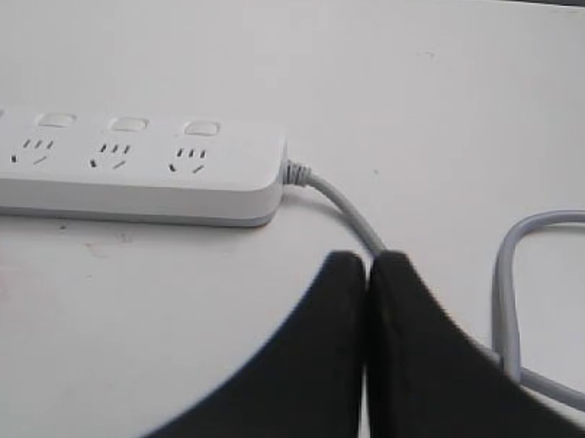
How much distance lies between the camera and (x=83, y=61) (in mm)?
545

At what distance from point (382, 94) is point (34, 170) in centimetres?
24.3

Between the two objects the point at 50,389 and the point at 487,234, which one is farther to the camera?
the point at 487,234

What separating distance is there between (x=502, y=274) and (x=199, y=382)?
0.528 ft

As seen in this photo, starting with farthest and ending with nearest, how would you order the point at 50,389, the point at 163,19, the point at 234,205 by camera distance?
1. the point at 163,19
2. the point at 234,205
3. the point at 50,389

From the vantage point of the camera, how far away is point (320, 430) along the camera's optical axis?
6.7 cm

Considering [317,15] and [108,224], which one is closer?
[108,224]

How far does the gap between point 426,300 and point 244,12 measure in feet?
1.842

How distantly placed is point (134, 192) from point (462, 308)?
0.180m

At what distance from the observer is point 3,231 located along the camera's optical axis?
1.313ft

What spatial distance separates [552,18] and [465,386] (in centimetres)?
62.2

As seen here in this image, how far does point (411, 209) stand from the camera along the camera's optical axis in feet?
1.359

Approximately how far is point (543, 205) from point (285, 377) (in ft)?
1.216

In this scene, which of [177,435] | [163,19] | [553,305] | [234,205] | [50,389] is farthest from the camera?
[163,19]

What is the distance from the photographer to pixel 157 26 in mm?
596

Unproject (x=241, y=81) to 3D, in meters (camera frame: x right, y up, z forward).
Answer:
(-0.038, 0.101, 0.526)

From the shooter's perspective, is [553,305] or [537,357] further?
[553,305]

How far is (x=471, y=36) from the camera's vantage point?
1.941 ft

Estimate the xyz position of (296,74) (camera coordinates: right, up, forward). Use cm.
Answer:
(0.3, 10.9, 53.7)

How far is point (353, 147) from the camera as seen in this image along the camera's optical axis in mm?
463

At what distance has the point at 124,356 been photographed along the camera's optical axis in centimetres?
33.7

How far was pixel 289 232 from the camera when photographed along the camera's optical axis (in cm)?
39.9

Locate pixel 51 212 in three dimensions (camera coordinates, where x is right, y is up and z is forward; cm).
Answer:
(-12.9, 0.5, 40.4)
